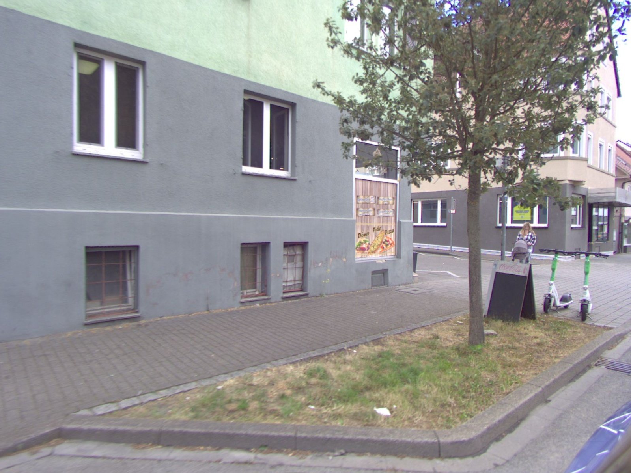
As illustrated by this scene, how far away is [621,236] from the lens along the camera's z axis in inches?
1100

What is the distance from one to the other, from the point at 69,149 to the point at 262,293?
3.84 m

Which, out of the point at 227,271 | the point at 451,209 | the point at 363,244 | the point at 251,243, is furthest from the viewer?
the point at 451,209

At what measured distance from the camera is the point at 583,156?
1929 centimetres

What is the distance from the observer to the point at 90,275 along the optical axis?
5.60m

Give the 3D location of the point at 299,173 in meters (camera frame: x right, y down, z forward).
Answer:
(-0.33, -1.22, 7.84)

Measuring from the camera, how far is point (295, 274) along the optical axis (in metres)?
7.92

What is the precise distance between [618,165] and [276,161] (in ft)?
96.8

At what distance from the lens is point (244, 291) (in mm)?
7174

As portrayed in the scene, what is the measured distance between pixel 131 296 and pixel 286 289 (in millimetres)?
2949

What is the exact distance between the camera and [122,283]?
586 cm

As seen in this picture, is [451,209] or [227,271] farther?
[451,209]

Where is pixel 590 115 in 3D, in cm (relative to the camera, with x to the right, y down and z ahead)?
(313, -132, 459)

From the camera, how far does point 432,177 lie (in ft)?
16.5

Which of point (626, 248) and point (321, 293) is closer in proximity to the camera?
point (321, 293)

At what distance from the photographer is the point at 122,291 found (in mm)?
5860

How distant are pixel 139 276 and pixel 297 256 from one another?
3164mm

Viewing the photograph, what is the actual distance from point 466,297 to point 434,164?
13.8 feet

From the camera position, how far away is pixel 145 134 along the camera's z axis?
582cm

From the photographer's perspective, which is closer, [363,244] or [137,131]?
[137,131]

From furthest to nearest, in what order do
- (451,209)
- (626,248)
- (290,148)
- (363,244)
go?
(626,248)
(451,209)
(363,244)
(290,148)

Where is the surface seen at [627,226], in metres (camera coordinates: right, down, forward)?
(21.33, -0.70, 27.79)

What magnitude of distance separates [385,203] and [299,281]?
10.6ft
